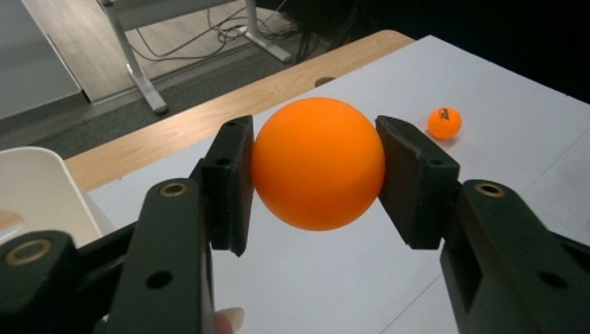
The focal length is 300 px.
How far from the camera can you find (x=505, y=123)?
1.384 ft

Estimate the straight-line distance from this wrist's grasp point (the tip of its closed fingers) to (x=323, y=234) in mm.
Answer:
214

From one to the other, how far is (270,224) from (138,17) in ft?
5.43

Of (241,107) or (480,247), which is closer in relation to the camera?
(480,247)

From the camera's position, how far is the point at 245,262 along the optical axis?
28.7cm

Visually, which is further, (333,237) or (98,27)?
(98,27)

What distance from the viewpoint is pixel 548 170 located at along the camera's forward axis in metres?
0.36

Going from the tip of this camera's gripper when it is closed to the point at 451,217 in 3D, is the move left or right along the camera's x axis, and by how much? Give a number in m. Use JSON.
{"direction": "right", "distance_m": 0.037}

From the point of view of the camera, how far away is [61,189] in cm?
20.4

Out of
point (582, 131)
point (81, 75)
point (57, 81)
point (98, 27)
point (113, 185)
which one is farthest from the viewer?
point (98, 27)

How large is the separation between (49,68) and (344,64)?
1.52 m

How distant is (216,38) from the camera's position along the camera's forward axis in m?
2.08

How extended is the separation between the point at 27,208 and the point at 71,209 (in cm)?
2.5

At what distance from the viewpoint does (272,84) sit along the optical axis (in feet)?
1.73

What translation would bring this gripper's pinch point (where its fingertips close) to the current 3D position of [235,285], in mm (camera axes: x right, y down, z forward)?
(-58, 112, 165)

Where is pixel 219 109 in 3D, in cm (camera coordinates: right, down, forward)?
(-12.0, -9.2, 48.1)

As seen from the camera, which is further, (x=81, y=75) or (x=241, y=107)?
(x=81, y=75)

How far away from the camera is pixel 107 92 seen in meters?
1.65

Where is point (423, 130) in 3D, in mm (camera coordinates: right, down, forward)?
(177, -51, 413)

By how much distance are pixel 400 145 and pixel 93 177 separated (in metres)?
0.41

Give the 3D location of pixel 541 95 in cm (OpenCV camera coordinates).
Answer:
(38.5, -11.2, 46.6)

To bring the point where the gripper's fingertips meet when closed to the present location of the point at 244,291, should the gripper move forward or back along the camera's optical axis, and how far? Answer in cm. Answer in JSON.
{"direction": "forward", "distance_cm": 16.2}

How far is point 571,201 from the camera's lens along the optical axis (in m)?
0.33

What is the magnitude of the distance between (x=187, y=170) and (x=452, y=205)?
1.096 ft

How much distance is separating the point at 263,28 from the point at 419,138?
231.9 cm

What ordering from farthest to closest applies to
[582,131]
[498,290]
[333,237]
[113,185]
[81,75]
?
1. [81,75]
2. [582,131]
3. [113,185]
4. [333,237]
5. [498,290]

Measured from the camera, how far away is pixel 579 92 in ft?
2.61
